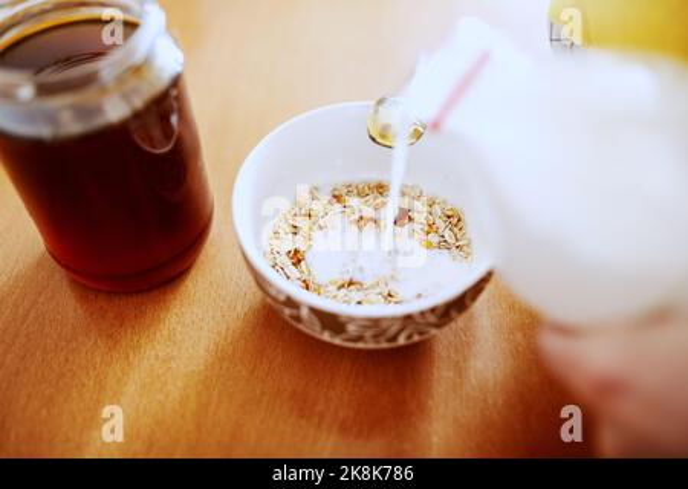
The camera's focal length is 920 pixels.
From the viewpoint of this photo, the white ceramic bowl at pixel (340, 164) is 50.1 centimeters away.
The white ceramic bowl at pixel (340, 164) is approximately 13.0 centimeters in width.
